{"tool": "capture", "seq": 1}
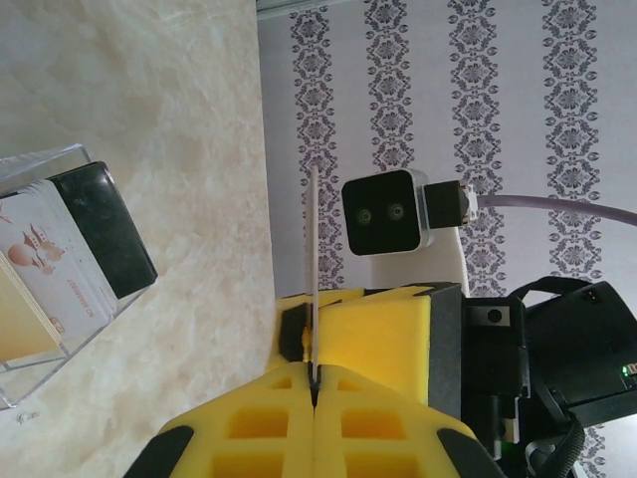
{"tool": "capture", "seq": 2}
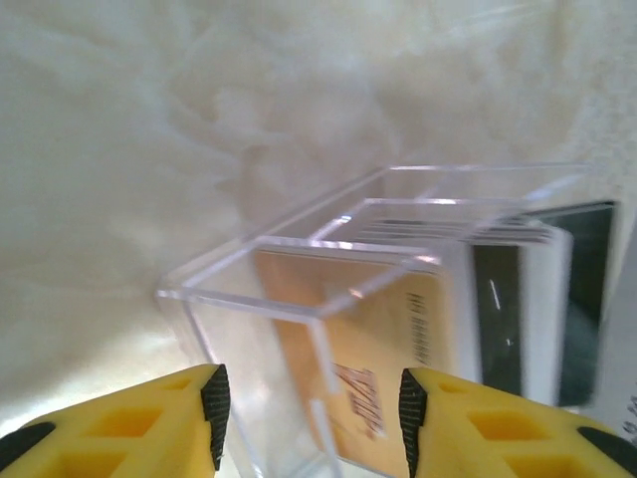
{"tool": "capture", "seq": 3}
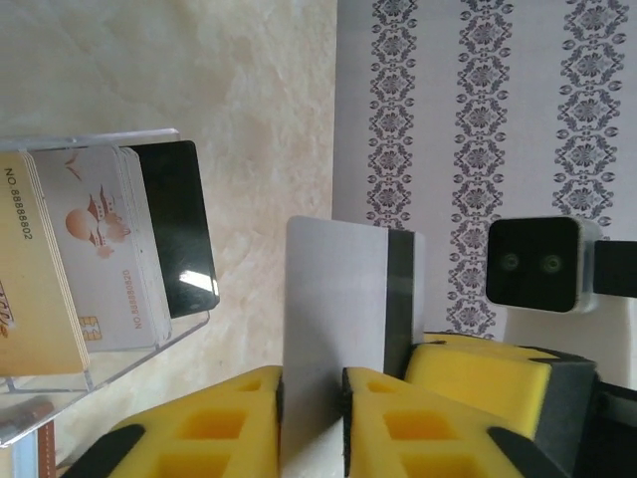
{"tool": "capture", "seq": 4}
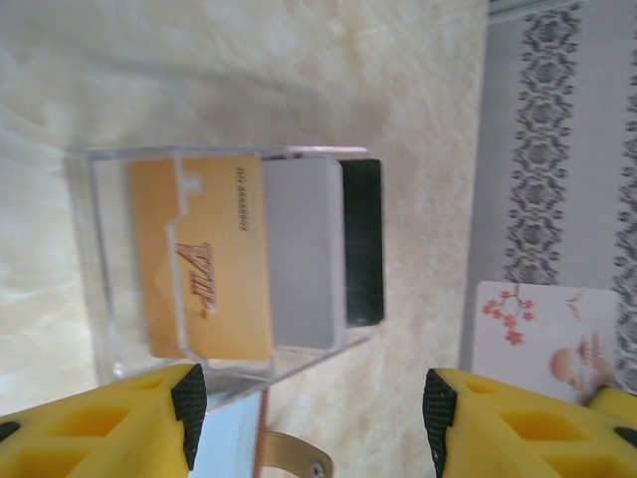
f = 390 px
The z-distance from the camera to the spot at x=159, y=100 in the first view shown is 38.8 centimetres.
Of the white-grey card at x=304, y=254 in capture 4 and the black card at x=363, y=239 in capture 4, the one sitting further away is the black card.
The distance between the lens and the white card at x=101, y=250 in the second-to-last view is 15.7 centimetres.
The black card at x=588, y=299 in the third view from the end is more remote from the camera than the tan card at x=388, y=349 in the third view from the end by 2.1 centimetres.
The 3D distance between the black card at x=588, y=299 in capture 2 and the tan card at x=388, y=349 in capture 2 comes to 7.3 centimetres.
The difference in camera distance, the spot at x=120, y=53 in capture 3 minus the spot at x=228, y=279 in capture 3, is -11.6 centimetres.
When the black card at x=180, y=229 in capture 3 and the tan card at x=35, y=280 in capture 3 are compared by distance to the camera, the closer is the tan card.
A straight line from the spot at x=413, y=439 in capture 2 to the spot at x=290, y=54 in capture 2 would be 10.7 centimetres long.
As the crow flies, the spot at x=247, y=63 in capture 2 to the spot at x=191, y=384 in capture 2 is 8.3 centimetres.
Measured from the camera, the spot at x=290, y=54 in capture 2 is 11.5 centimetres away.
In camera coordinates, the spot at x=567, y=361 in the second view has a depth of 13.2 centimetres.
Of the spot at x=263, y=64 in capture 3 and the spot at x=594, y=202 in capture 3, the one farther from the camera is the spot at x=594, y=202 in capture 3.
